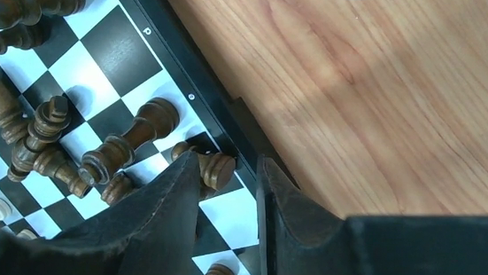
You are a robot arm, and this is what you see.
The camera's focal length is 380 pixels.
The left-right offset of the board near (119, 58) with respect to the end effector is 0.048 meters left.
